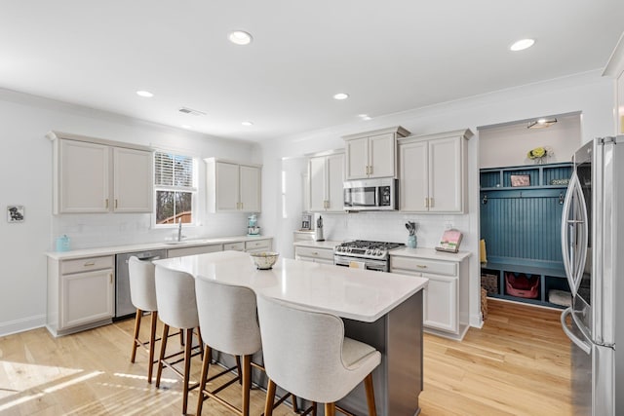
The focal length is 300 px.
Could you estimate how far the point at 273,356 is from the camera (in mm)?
1436

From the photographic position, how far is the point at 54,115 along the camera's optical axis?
12.0ft

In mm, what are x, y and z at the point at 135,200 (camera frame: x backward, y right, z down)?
(-4086, -2398, -106)

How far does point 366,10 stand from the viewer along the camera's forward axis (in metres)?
1.99

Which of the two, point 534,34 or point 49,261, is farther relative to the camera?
point 49,261

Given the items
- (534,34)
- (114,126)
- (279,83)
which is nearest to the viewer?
(534,34)

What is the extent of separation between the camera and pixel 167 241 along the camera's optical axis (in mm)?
4676

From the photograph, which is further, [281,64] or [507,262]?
[507,262]

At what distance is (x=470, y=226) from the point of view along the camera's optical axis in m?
3.63

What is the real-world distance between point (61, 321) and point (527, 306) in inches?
230

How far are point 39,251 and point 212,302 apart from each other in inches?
127

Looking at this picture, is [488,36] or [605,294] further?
[488,36]

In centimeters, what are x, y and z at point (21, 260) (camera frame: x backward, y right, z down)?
(-346, -333, 60)

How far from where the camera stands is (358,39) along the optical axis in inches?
91.8

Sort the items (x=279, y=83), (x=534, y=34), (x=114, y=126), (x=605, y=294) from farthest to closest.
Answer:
(x=114, y=126) > (x=279, y=83) > (x=534, y=34) > (x=605, y=294)

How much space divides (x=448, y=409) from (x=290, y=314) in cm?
164

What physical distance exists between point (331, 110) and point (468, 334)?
10.4ft

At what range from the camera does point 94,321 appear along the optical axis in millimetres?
3512

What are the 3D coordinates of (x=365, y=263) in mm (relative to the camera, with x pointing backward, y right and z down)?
(-3699, 652, 682)

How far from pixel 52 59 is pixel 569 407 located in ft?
16.1

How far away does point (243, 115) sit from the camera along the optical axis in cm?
420

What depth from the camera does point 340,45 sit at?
7.93 feet

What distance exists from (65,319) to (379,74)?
4.20m
